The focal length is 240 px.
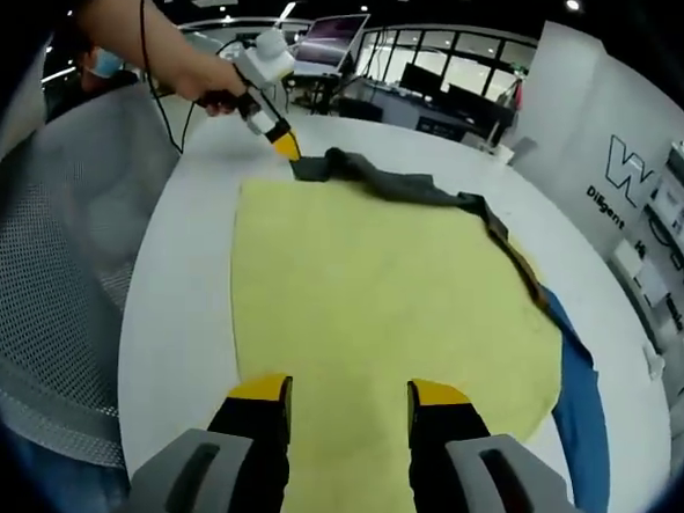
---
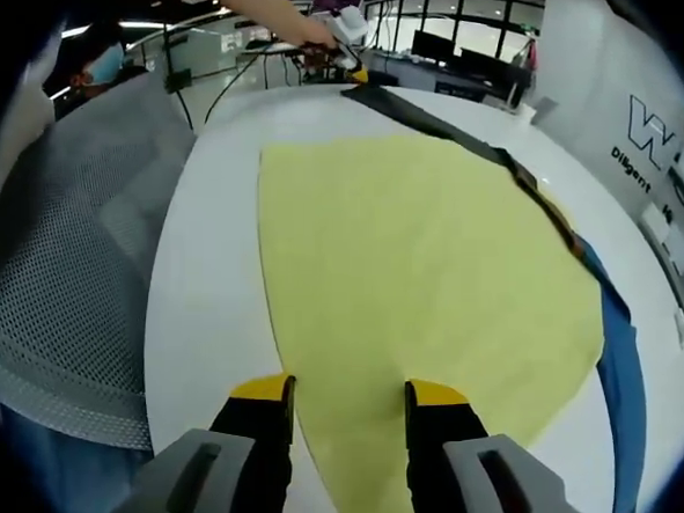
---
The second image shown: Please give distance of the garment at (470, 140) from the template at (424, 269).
Straight-line distance, the garment at (470, 140) to the template at (424, 269): 12 inches.
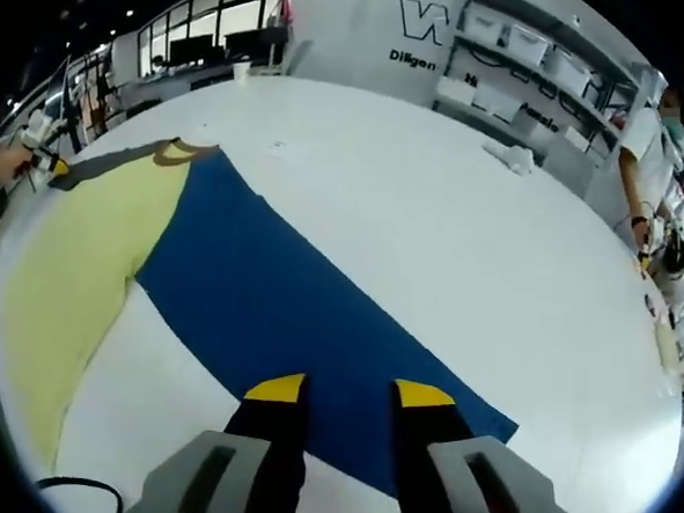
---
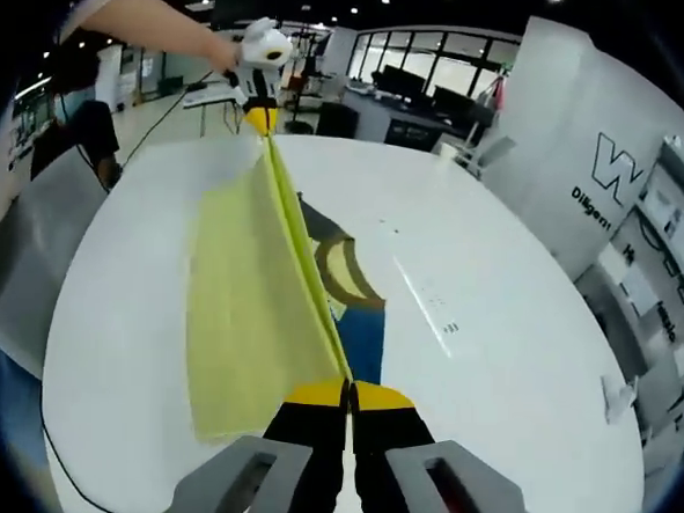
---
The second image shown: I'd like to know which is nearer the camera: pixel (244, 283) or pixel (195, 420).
Between pixel (244, 283) and pixel (195, 420), the one more in the foreground is pixel (195, 420).
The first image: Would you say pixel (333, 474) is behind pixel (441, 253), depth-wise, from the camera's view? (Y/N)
N
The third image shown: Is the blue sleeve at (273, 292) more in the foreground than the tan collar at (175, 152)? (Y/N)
Y
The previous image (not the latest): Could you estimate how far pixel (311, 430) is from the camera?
Measured from the camera, pixel (311, 430) is 4 inches away.
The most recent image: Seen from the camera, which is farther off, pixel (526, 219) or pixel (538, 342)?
Depth comparison of pixel (526, 219) and pixel (538, 342): the farther is pixel (526, 219).
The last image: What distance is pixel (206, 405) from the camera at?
Pixel (206, 405) is at a depth of 7 inches.
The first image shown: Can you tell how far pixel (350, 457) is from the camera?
From the lens, pixel (350, 457) is about 4 inches away.
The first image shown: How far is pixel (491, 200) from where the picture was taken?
The estimated depth of pixel (491, 200) from the camera is 17 inches.
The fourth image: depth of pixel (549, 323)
Looking through the camera, pixel (549, 323) is about 14 inches away.
